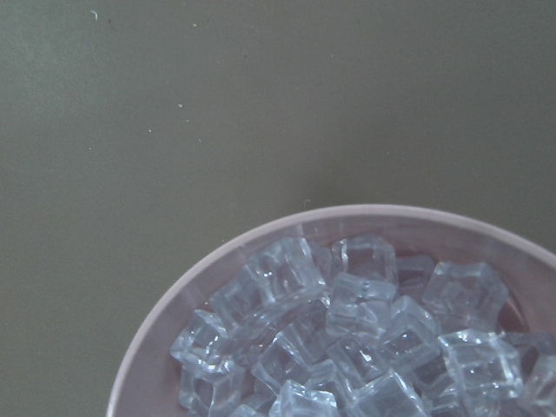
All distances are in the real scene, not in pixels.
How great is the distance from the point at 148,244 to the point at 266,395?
0.122m

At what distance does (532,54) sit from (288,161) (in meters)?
0.140

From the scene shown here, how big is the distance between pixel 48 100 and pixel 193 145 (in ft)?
0.357

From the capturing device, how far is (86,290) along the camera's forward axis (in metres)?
0.266

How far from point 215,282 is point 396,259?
80 millimetres

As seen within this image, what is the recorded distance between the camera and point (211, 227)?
9.77 inches

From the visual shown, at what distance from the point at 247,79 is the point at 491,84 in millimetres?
136

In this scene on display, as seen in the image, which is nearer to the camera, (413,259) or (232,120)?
(413,259)

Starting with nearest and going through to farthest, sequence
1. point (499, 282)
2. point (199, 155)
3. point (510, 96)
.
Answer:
point (499, 282), point (510, 96), point (199, 155)

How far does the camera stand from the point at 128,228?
0.259 m

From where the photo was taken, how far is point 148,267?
257 mm

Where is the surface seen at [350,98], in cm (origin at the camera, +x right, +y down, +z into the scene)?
(4.1, -6.4, 23.0)

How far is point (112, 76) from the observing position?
260mm

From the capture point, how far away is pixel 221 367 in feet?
0.593

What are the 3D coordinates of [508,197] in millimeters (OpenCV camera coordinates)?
(122, -7, 214)

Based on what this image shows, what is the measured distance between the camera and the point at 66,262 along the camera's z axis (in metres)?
0.268

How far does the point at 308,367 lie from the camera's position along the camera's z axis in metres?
0.181

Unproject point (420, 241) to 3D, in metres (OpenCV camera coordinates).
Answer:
(0.058, 0.012, 0.166)

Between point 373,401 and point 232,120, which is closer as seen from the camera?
point 373,401

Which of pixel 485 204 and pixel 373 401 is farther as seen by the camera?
pixel 485 204

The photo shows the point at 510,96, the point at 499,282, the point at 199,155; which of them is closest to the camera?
the point at 499,282

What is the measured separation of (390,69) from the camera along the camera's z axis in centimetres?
22.6

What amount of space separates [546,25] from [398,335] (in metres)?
0.179
